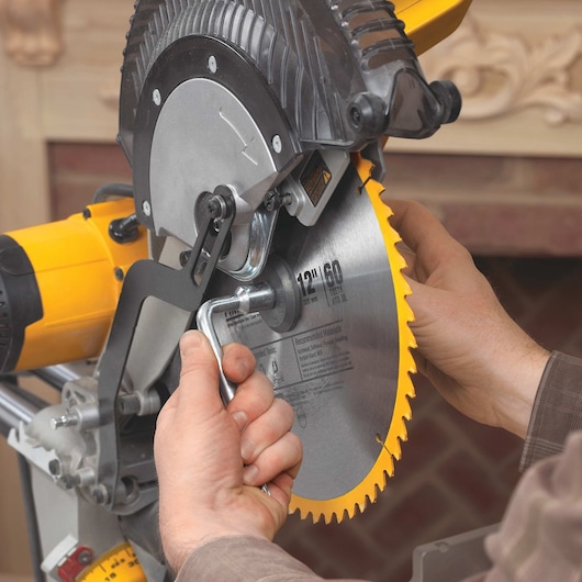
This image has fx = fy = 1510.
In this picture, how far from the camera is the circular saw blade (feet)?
4.0 ft.
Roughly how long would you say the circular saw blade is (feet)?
1.0 ft.
